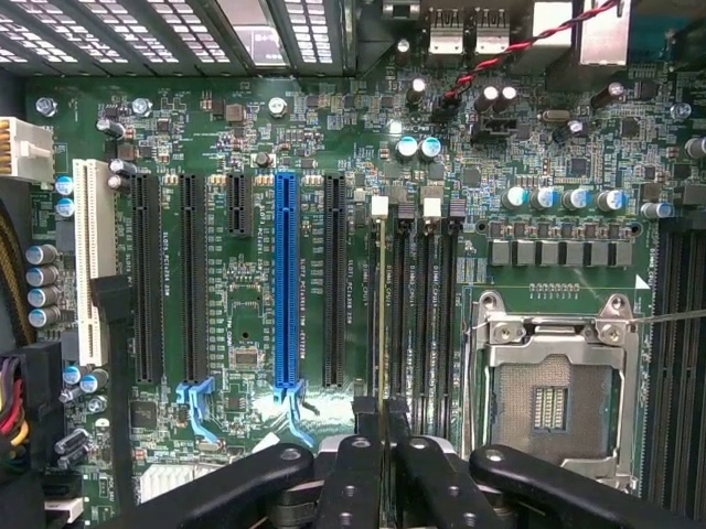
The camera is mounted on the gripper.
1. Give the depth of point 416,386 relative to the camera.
19.0cm
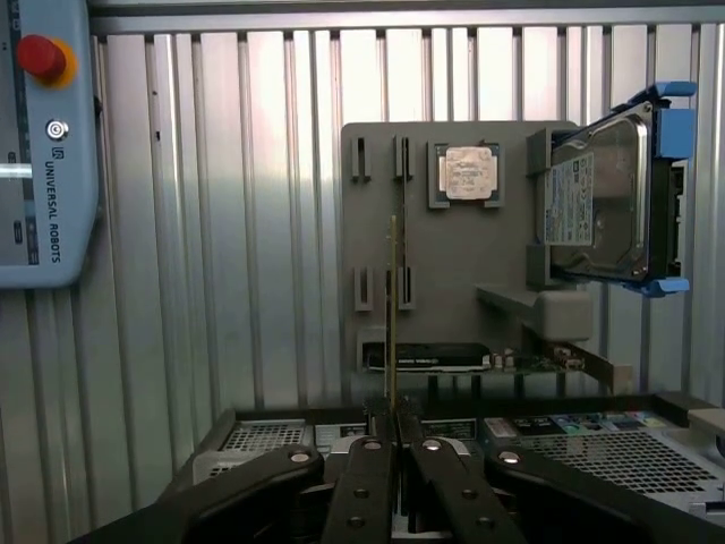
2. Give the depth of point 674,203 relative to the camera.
24.5cm
